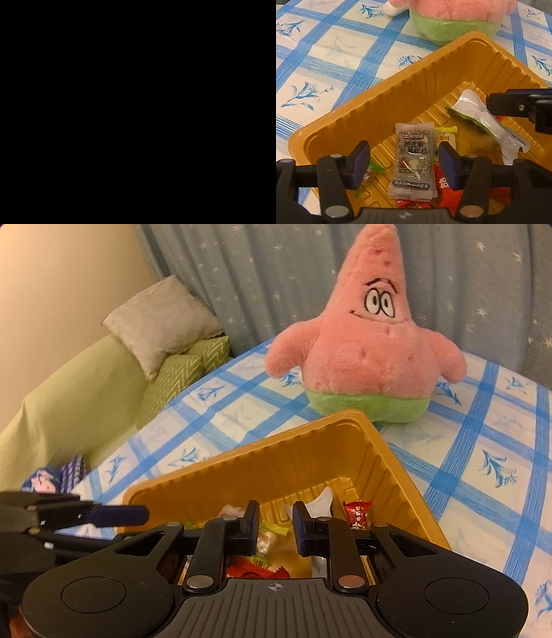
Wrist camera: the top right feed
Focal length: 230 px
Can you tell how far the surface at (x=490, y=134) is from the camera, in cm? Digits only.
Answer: 25.7
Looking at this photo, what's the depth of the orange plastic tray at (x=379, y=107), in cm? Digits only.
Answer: 22.5
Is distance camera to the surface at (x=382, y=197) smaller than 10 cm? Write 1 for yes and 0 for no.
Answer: 0
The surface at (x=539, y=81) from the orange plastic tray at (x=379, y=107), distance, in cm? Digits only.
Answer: 19.7
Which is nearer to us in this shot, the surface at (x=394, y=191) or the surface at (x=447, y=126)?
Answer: surface at (x=394, y=191)
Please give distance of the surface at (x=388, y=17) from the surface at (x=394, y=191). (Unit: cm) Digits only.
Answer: 31.7
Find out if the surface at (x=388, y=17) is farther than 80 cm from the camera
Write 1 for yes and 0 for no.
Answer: 0
